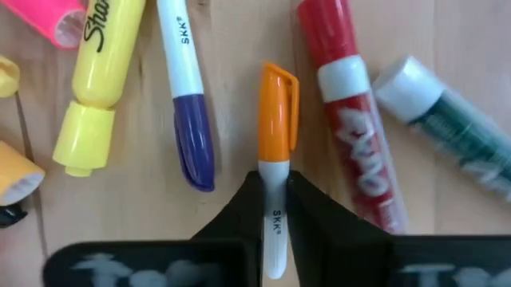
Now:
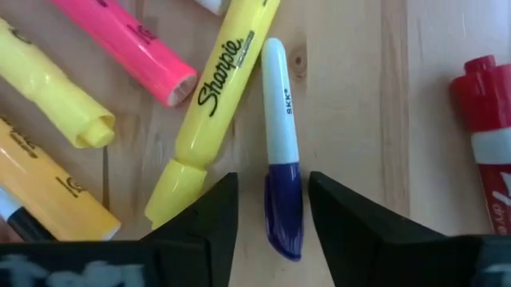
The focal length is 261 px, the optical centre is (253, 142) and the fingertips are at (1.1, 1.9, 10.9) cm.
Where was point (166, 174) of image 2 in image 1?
[68, 117]
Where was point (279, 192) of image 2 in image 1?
[184, 124]
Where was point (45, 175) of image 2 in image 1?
out of view
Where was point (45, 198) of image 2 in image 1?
out of view
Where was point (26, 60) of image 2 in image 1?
out of view
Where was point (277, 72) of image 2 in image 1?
[169, 0]
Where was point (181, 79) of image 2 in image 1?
[65, 14]
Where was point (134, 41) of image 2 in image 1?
out of view
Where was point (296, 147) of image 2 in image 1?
[199, 79]
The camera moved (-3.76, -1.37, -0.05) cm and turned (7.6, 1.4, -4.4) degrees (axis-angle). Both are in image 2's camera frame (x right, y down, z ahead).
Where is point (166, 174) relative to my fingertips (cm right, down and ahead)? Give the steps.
Same point in image 1: (68, 117)
Lens distortion: small
Without the rotation = (68, 117) rotated by (-7.6, -1.4, 4.4) degrees = (61, 137)
Disparity in x = 61 - 166 = -105 px
Pixels from centre = 61 - 253 = -192 px
Depth = (focal length * move right - pixels from centre * move ahead) / disparity = (261 * (-3.76) - (-192) * (-0.05)) / (-105) = (-981.36 - 9.6) / (-105) = -990.96 / (-105) = 9.4 cm
Right of the camera = (x - centre x) * depth / focal length = (166 - 253) * 9.4 / 261 = -3.1 cm
Down from the camera = (y - centre y) * depth / focal length = (174 - 142) * 9.4 / 261 = 1.2 cm
From the fingertips = (right, down, depth) - fingertips = (-3.1, 1.2, 9.4) - (1.1, 1.9, 10.9) = (-4.2, -0.7, -1.5) cm
Is that point where the fingertips would close? maybe
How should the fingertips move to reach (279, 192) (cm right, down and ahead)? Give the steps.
Same point in image 1: (184, 124)
Lens distortion: small
Without the rotation = (184, 124) rotated by (-7.6, -1.4, 4.4) degrees = (178, 153)
Disparity in x = 178 - 279 = -101 px
Pixels from centre = 178 - 253 = -75 px
Depth = (focal length * move right - pixels from centre * move ahead) / disparity = (261 * (-3.76) - (-75) * (-0.05)) / (-101) = (-981.36 - 3.75) / (-101) = -985.11 / (-101) = 9.8 cm
Right of the camera = (x - centre x) * depth / focal length = (279 - 253) * 9.8 / 261 = 1.0 cm
Down from the camera = (y - centre y) * depth / focal length = (192 - 142) * 9.8 / 261 = 1.9 cm
From the fingertips = (right, down, depth) - fingertips = (1.0, 1.9, 9.8) - (1.1, 1.9, 10.9) = (-0.1, 0.0, -1.1) cm
Is that point where the fingertips would close? yes
